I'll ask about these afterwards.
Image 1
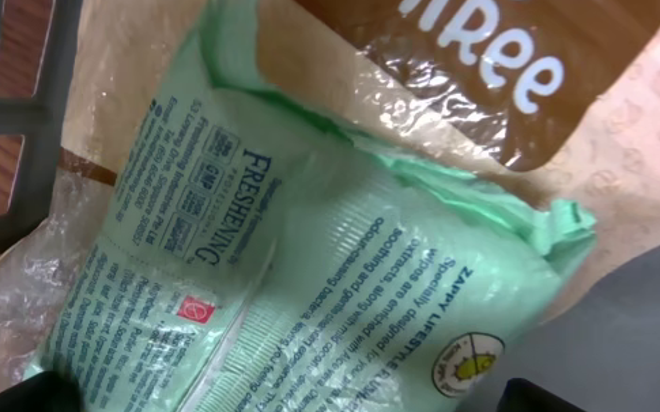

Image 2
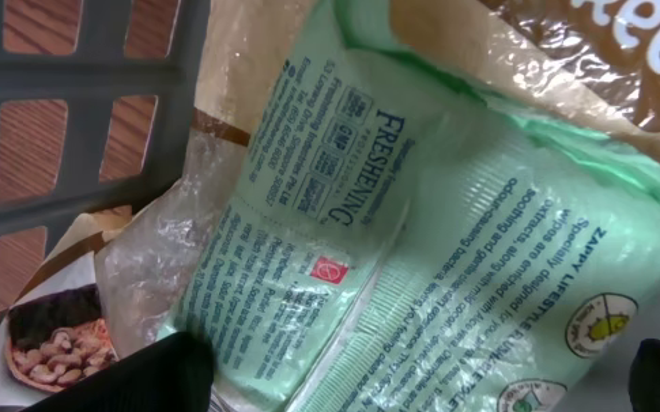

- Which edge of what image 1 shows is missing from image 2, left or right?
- Right.
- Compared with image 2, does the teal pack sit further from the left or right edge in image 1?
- Right.
